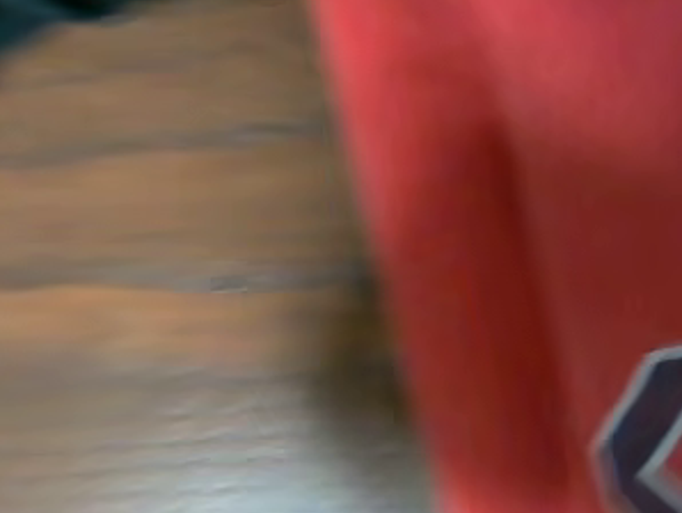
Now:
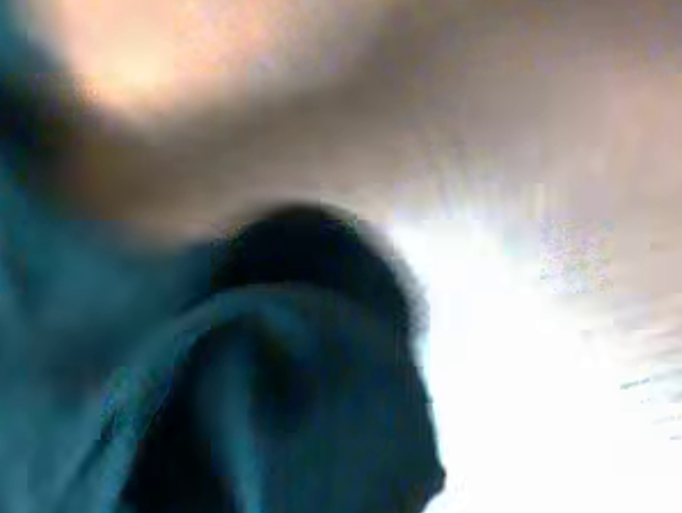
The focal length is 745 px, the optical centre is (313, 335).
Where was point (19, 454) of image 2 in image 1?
out of view
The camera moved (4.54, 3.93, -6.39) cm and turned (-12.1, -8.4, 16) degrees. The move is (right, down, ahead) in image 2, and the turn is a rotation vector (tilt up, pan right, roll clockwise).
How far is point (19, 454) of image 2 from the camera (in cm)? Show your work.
Match in image 1: out of view, so can't triangulate
Estimated depth ≈ 24.2 cm
